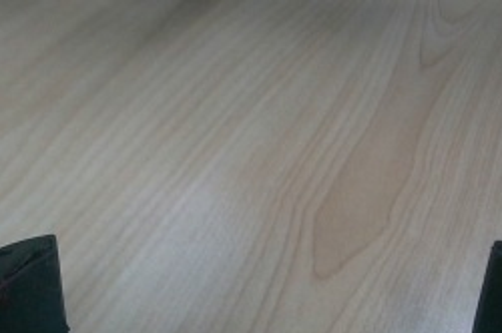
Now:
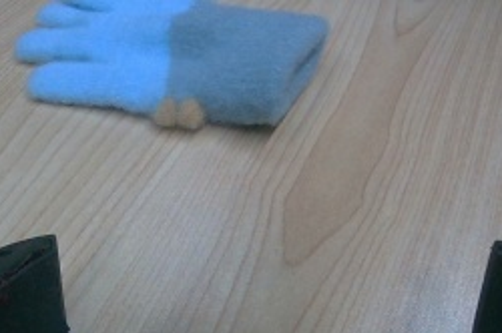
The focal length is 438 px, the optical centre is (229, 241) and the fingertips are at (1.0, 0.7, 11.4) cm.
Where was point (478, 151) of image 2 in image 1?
[498, 181]
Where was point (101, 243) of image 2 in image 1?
[139, 246]
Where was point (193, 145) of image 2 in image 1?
[228, 158]
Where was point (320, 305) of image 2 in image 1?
[348, 317]
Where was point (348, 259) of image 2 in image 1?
[375, 276]
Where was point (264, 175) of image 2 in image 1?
[295, 191]
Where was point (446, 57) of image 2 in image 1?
[468, 90]
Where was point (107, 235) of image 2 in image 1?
[145, 238]
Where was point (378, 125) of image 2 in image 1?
[404, 151]
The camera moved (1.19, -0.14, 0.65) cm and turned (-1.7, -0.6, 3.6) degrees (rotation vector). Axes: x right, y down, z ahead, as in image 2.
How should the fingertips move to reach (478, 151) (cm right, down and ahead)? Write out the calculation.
Match in image 1: (498, 181)
Lens distortion: small
Corrected for the turn = (498, 181) rotated by (1.7, 0.6, -3.6) degrees = (501, 150)
Shift in x = 501 - 478 = 23 px
Pixels from centre = 501 - 229 = 272 px
Depth = (focal length × move right - pixels from centre × move ahead) / shift = (438 × 1.19 - 272 × 0.65) / 23 = (521.22 - 176.8) / 23 = 344.42 / 23 = 15.0 cm
Right of the camera = (x - centre x) × depth / focal length = (478 - 229) × 15.0 / 438 = 8.5 cm
Down from the camera = (y - centre y) × depth / focal length = (151 - 241) × 15.0 / 438 = -3.1 cm
Offset = (right, down, depth) - fingertips = (8.5, -3.1, 15.0) - (1.0, 0.7, 11.4) = (7.5, -3.8, 3.6) cm
Would the fingertips close on that exact spot? no
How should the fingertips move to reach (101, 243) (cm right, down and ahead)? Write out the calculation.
Match in image 1: (139, 246)
Lens distortion: small
Corrected for the turn = (139, 246) rotated by (1.7, 0.6, -3.6) degrees = (144, 239)
Shift in x = 144 - 101 = 43 px
Pixels from centre = 144 - 229 = -85 px
Depth = (focal length × move right - pixels from centre × move ahead) / shift = (438 × 1.19 - (-85) × 0.65) / 43 = (521.22 - (-55.25)) / 43 = 576.47 / 43 = 13.4 cm
Right of the camera = (x - centre x) × depth / focal length = (101 - 229) × 13.4 / 438 = -3.9 cm
Down from the camera = (y - centre y) × depth / focal length = (243 - 241) × 13.4 / 438 = 0.1 cm
Offset = (right, down, depth) - fingertips = (-3.9, 0.1, 13.4) - (1.0, 0.7, 11.4) = (-4.9, -0.6, 2.0) cm
Would the fingertips close on that exact spot? no
